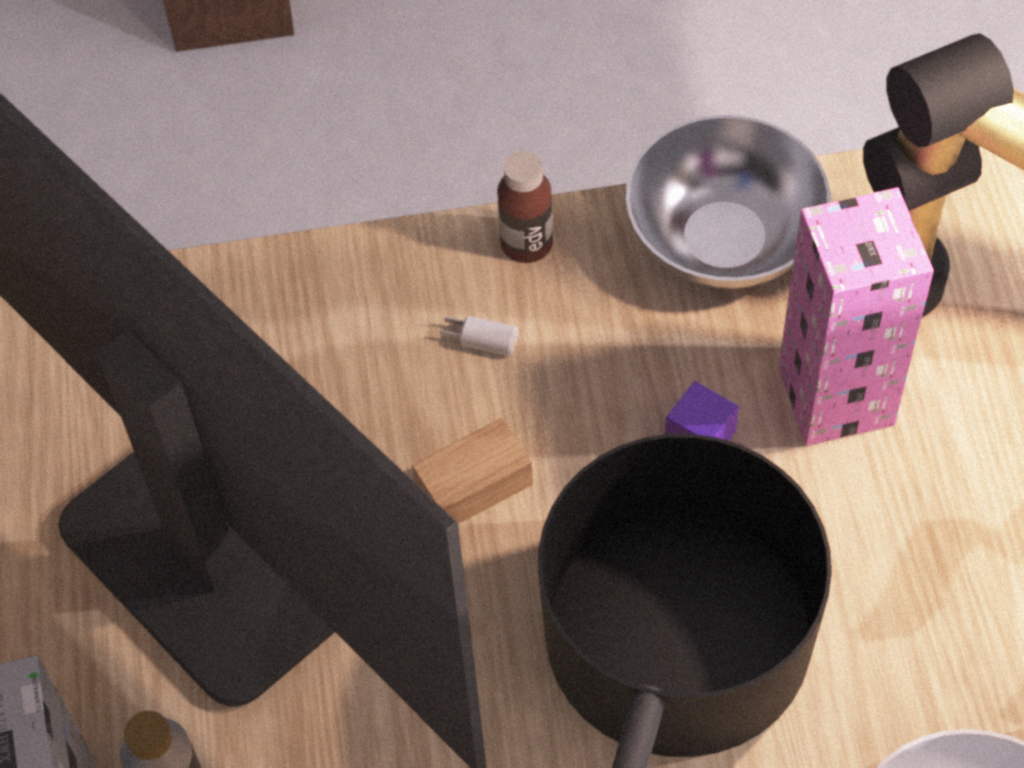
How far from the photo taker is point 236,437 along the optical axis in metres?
1.32

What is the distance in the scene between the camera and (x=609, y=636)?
153.0cm

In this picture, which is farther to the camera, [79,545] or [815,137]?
[815,137]

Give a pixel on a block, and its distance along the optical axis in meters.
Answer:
(475, 471), 1.568 meters

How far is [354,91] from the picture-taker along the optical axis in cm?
291.9

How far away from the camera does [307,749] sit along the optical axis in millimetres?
1497

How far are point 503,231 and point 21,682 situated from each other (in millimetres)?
558

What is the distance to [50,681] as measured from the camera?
4.503 ft

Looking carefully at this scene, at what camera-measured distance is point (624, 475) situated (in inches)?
59.69

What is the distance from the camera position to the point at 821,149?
284.2 centimetres

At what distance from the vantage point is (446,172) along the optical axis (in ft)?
9.32

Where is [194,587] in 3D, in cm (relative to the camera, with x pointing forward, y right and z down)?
(155.4, -23.4, 15.0)

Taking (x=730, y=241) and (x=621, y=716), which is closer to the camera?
(x=621, y=716)

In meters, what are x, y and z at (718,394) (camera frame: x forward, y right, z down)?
(1.591, 0.156, 0.008)

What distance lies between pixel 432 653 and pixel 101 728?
0.34 meters

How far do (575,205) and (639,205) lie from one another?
0.07 m

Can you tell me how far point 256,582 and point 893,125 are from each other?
61.53 inches

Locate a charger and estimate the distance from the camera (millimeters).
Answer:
(484,335), 1650 millimeters

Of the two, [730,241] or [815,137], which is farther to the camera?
[815,137]
